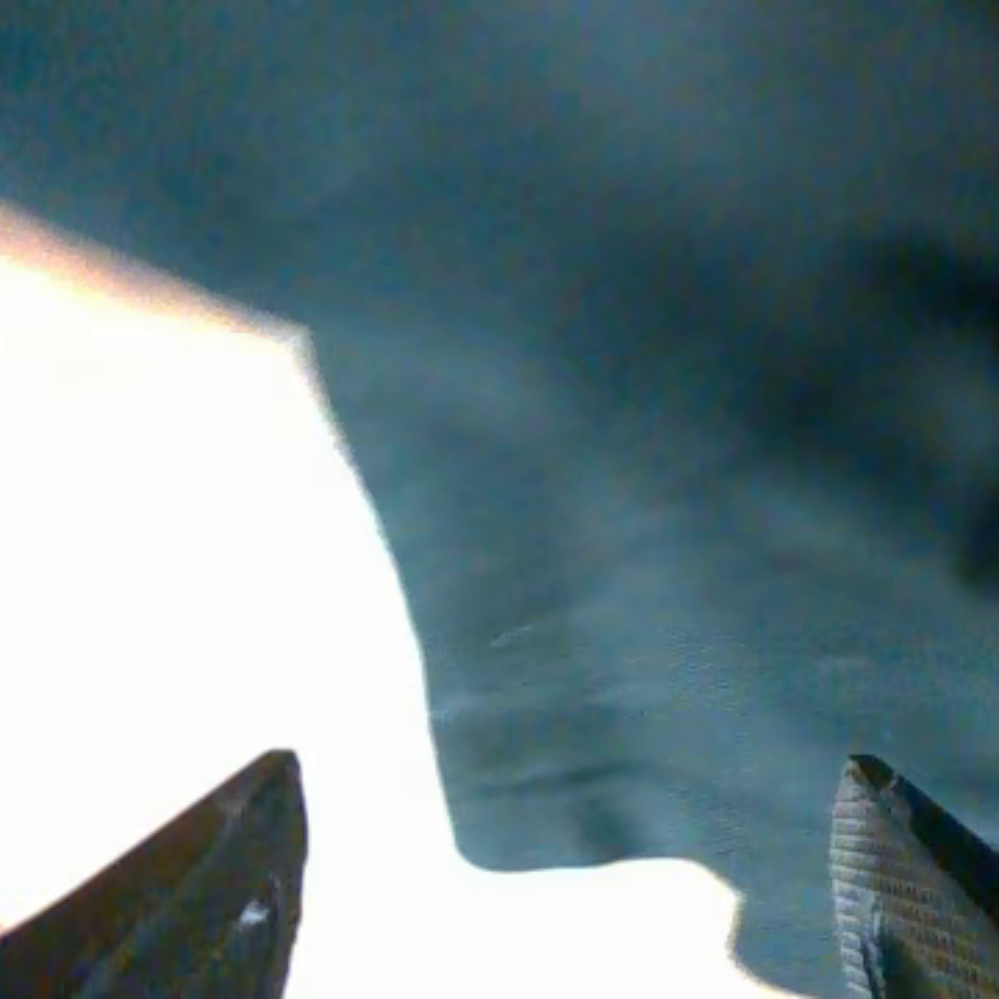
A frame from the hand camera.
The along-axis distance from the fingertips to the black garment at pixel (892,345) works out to 2.6 in.
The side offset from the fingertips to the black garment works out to 2.0 in to the right.
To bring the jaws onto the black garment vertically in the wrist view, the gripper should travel 1.3 in up.
